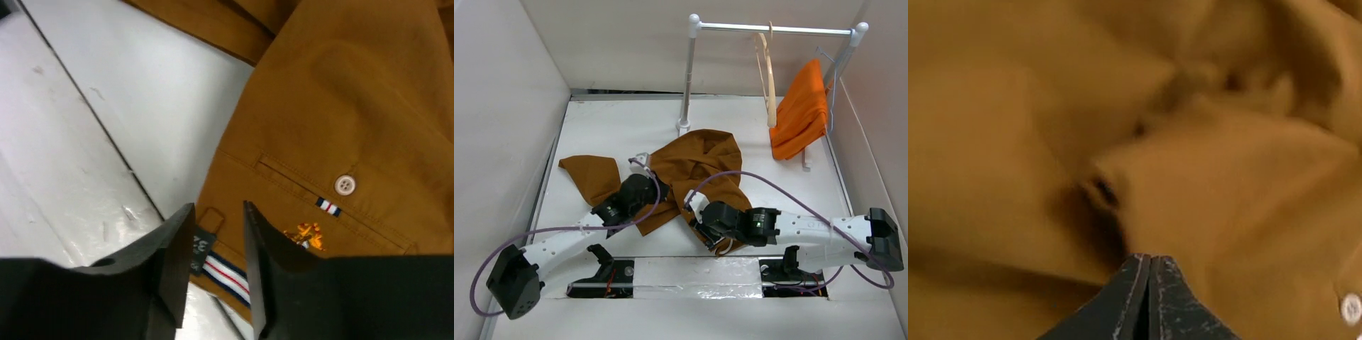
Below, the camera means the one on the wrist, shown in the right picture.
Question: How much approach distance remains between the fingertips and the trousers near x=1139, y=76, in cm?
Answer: 11.5 cm.

